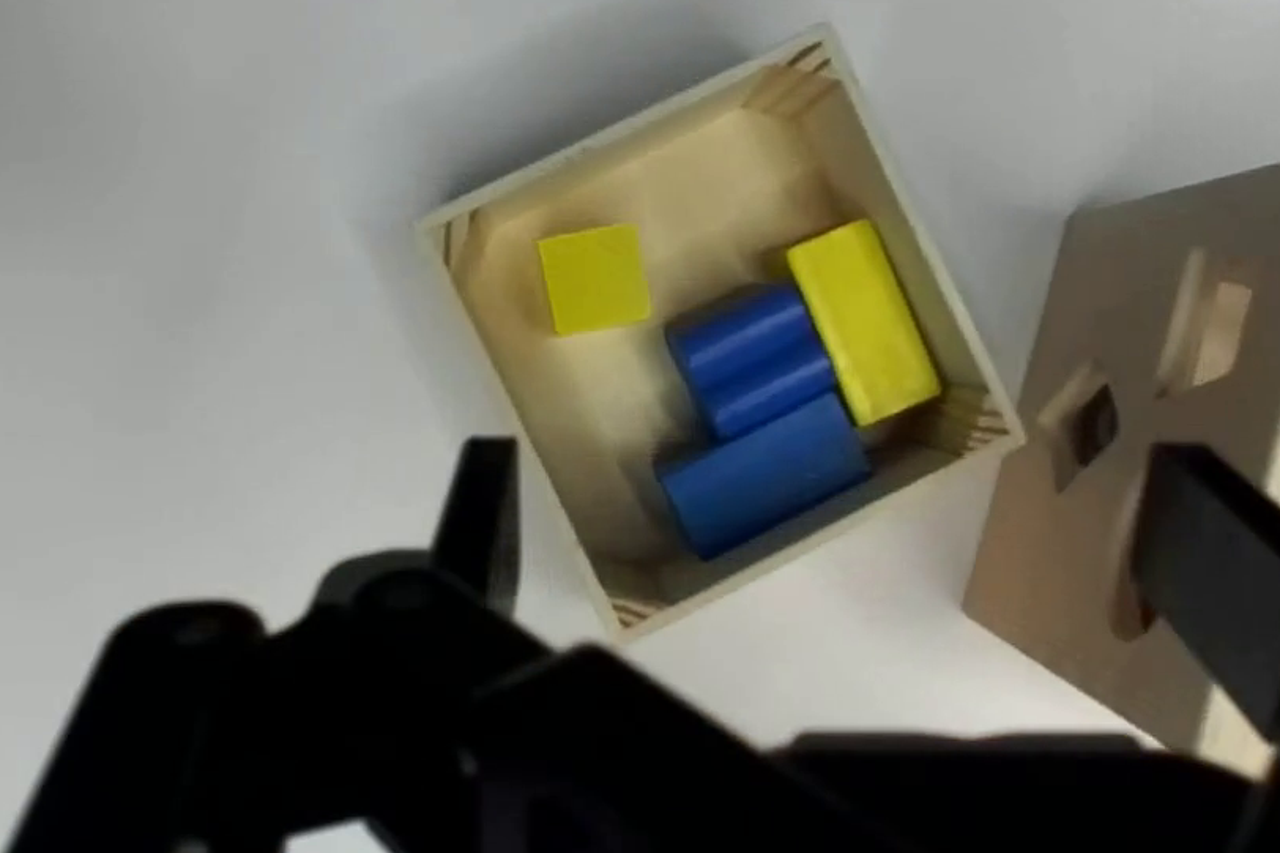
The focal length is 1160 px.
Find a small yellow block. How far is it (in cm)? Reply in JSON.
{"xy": [845, 278], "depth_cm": 35.4}
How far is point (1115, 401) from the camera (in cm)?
32.9
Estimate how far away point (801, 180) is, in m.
0.38
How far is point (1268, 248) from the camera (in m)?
0.28
